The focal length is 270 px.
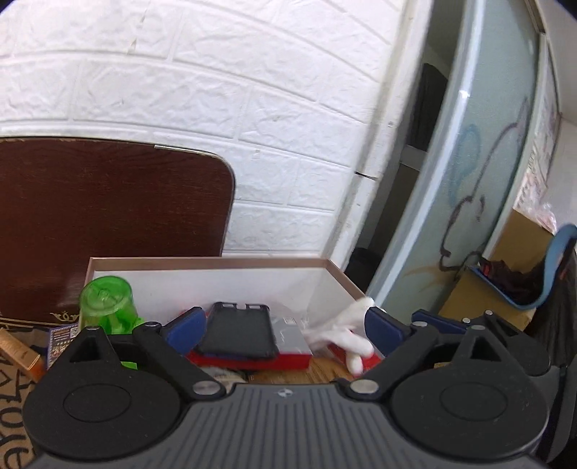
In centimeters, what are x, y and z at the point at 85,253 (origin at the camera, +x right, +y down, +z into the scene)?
(-20.9, 0.9, 22.4)

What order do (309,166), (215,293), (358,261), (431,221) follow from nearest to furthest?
(215,293), (309,166), (431,221), (358,261)

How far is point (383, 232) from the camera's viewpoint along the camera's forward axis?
77.37 inches

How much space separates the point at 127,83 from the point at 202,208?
161 mm

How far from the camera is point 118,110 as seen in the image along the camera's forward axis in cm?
21.2

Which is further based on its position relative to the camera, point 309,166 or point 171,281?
point 309,166

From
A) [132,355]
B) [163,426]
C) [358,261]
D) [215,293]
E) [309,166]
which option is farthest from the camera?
[358,261]

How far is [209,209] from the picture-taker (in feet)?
0.89

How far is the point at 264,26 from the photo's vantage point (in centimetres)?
23.2

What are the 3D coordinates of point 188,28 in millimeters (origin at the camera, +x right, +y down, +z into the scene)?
(-101, -226, 199)

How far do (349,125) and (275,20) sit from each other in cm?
18.5

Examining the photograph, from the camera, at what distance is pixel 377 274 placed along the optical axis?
56.3cm

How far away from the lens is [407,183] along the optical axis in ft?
5.94

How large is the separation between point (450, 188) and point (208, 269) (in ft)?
1.84

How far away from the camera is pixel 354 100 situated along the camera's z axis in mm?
339

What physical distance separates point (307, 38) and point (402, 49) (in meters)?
0.17

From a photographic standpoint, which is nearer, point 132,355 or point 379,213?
point 132,355

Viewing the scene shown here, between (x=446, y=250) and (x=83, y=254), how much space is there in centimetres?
83.5

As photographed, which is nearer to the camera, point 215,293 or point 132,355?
point 132,355

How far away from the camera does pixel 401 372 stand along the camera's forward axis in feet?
0.20

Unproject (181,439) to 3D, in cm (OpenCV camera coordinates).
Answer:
(-2.0, 3.8, 3.9)

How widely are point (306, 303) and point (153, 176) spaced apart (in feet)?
0.89

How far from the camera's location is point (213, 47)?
22.3cm
